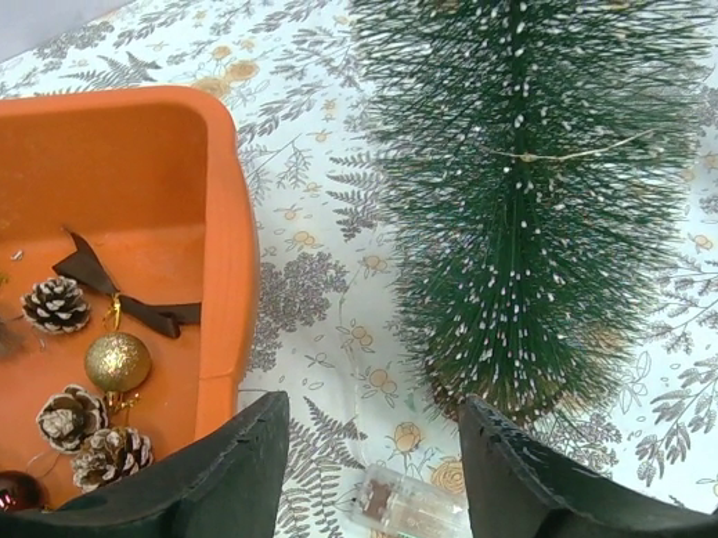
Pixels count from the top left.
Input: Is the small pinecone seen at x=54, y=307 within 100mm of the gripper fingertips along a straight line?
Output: no
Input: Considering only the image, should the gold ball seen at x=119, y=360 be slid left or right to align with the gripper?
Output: right
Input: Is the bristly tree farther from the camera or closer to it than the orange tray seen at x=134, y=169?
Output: closer
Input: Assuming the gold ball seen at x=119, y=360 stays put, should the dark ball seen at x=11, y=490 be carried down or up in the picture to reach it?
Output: up
